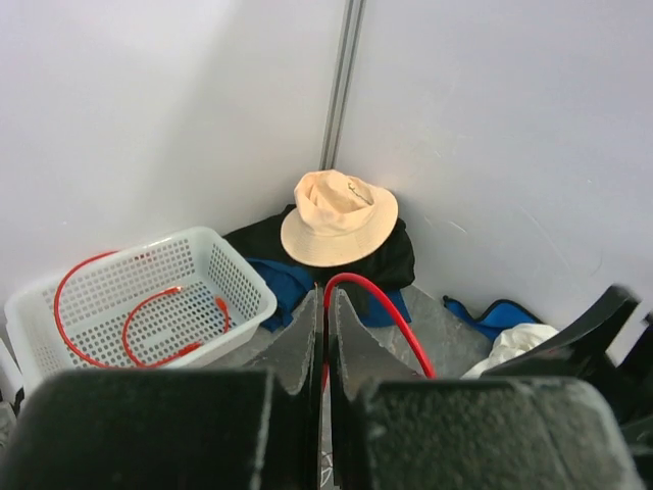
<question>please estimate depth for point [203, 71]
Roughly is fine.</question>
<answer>Approx. 25in.</answer>
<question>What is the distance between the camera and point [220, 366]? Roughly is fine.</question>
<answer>Approx. 27in.</answer>
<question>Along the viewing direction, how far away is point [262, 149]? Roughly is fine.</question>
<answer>Approx. 33in.</answer>
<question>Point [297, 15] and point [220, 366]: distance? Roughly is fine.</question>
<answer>Approx. 25in.</answer>
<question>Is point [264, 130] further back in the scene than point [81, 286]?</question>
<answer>Yep.</answer>
